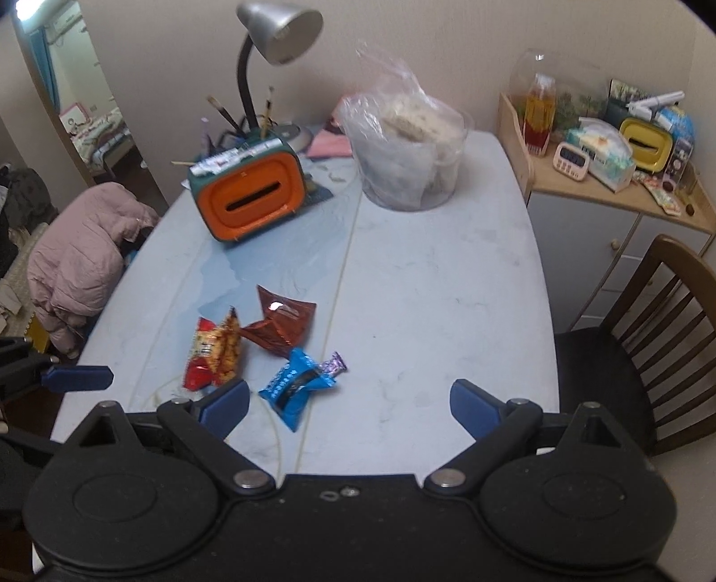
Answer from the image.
How far away does the brown foil packet sit from the point where this was shot? Answer in cm. Number only. If it isn't there, say NOT_FOUND. -> 41.2
Where in the image can you see a blue packet? If it isn't there, say NOT_FOUND. -> (296,384)
Depth to the cluttered cabinet, please. Answer in cm. Number only. If it isn't there, say NOT_FOUND. -> 52.7
Quick one: the spot at pixel (574,502) or the spot at pixel (530,286), which is farther out from the camera? -> spot at pixel (530,286)
Give the depth of the spot at pixel (431,160) relative to the camera. Answer in cm. Number only. -> 49.5
